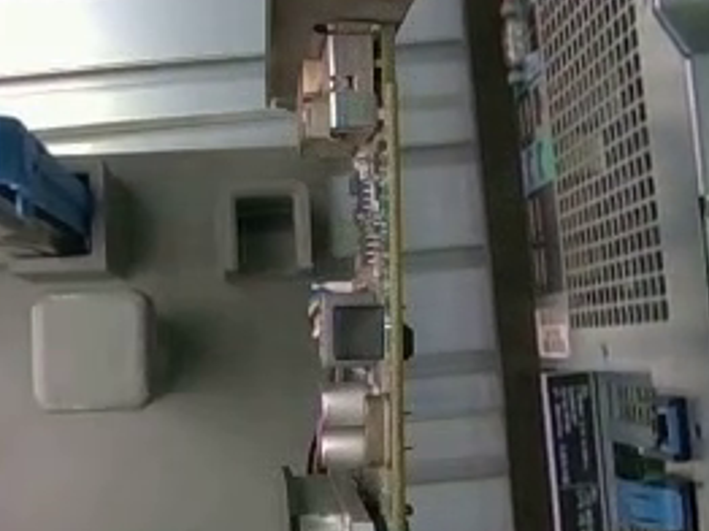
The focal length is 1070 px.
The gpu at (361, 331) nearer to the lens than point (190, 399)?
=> Yes.
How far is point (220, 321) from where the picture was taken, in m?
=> 0.396 m.
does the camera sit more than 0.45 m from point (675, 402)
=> No.
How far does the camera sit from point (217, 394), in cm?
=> 39.4 cm.
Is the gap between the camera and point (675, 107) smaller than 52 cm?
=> Yes.
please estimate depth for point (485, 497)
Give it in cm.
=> 40.0 cm.
